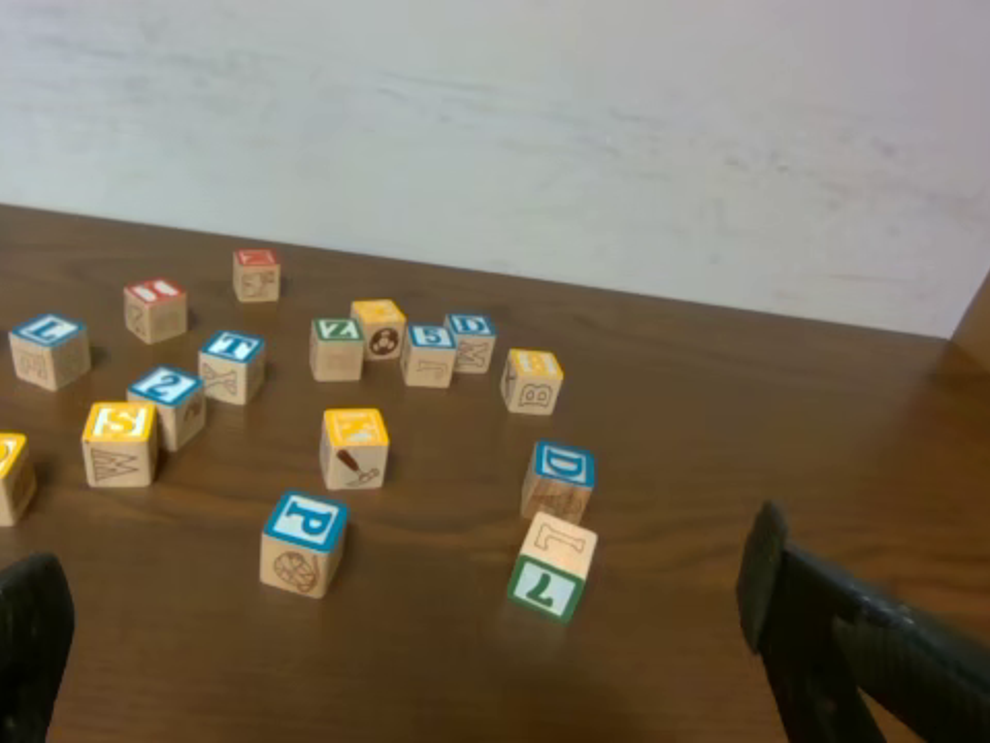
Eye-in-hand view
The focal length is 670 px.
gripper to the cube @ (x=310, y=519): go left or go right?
Left
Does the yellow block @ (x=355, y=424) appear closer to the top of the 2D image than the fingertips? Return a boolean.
True
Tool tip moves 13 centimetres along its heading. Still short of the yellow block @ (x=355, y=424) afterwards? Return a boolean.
True
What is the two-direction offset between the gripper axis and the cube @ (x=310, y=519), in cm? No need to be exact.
4 centimetres left; 11 centimetres down
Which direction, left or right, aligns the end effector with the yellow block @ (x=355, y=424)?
Left
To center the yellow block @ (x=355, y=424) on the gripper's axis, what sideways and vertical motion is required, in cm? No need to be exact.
3 centimetres left; 10 centimetres down
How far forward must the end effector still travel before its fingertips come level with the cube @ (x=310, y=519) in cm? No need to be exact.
16 centimetres
